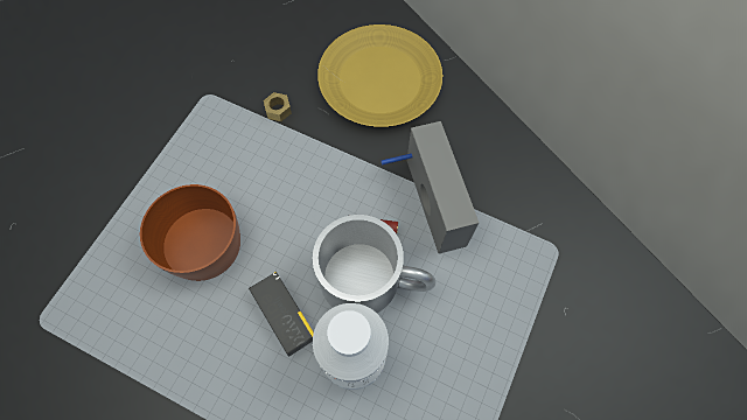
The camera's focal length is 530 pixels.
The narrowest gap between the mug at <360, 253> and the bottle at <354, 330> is 5 millimetres.
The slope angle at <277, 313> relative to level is 0 deg.
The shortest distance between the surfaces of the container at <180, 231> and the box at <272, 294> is 30 millimetres.
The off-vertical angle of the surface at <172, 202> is 5 deg.
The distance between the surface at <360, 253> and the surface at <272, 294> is 90 millimetres.
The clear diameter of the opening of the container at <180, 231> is 81 millimetres.
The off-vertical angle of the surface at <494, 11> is 0 deg.
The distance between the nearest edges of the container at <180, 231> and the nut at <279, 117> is 113 millimetres.
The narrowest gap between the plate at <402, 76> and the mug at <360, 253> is 123 millimetres.
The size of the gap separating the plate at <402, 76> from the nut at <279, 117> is 36 millimetres.
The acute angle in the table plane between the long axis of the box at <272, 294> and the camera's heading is 35 deg.
